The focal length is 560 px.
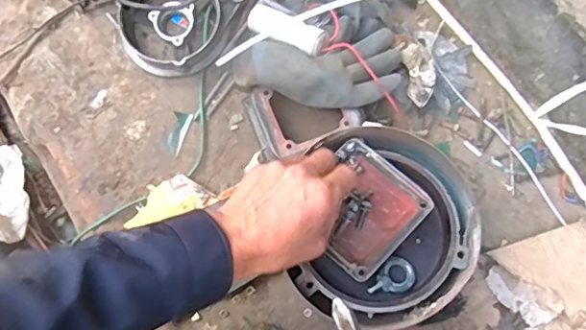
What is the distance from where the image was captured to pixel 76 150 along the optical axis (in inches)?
26.73

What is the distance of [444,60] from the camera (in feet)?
2.237

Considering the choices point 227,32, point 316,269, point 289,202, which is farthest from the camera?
point 227,32

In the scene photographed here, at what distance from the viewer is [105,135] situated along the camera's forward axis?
0.673m

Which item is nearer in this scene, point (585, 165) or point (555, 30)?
point (555, 30)

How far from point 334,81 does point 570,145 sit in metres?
0.282

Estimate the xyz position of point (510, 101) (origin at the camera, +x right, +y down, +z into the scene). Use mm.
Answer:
(264, -77, 680)

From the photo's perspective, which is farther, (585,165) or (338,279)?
(585,165)

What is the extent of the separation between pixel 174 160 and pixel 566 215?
0.456 m

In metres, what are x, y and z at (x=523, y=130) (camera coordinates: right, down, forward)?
(0.276, -0.041, 0.672)

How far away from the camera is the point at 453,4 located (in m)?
0.699

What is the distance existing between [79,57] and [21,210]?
0.231 metres

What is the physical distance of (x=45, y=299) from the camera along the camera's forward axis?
34.7 cm

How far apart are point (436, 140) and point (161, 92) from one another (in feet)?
1.103

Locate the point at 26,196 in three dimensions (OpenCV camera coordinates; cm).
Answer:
(-36.3, 4.3, 76.4)

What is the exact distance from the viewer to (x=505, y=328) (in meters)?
0.595

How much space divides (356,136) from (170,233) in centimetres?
24.3

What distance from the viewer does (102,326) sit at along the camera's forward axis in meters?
0.372

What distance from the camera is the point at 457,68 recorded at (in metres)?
0.681

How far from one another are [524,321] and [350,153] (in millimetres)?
258

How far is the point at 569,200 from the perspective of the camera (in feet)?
2.127

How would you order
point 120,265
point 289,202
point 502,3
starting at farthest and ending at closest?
point 502,3 > point 289,202 > point 120,265

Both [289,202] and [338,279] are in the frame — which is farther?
[338,279]
